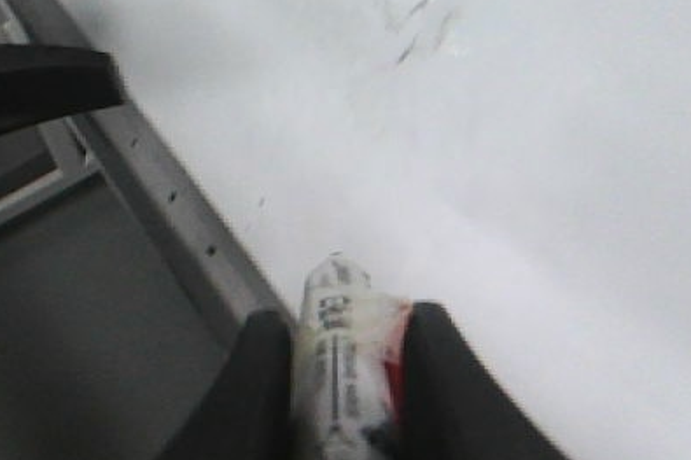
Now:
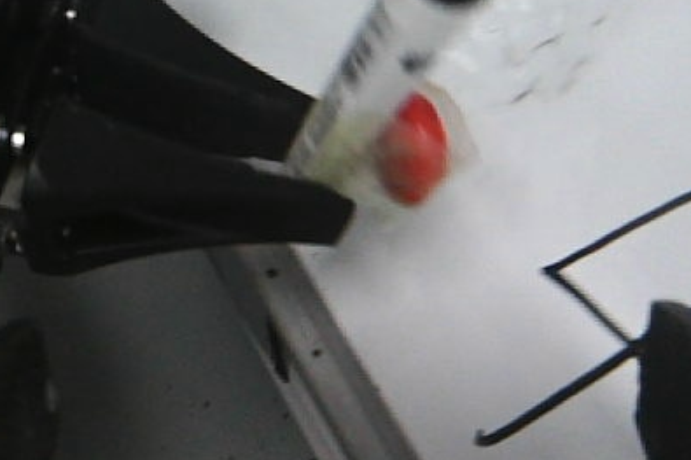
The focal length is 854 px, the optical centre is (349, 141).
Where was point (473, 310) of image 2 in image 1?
[384, 248]
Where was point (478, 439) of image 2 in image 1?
hidden
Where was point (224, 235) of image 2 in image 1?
moved
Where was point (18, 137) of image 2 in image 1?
moved
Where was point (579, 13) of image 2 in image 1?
out of view
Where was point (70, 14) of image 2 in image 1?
moved
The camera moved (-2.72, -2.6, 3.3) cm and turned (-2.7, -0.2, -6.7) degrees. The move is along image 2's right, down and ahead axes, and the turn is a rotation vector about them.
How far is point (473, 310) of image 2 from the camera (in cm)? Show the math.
In image 1: (384, 248)
Lens distortion: small
Corrected for the turn = (384, 248) rotated by (2.7, 0.2, 6.7) degrees = (376, 211)
Parallax in y = 211 - 310 = -99 px
Pixels from centre = 211 - 141 = 70 px
Depth = (focal length * move down - pixels from centre * move ahead) / parallax = (854 * (-2.6) - 70 * 3.3) / (-99) = (-2220.4 - 231) / (-99) = -2451.4 / (-99) = 24.8 cm
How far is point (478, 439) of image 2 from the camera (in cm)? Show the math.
In image 1: hidden, so can't triangulate
Depth ≈ 24.5 cm
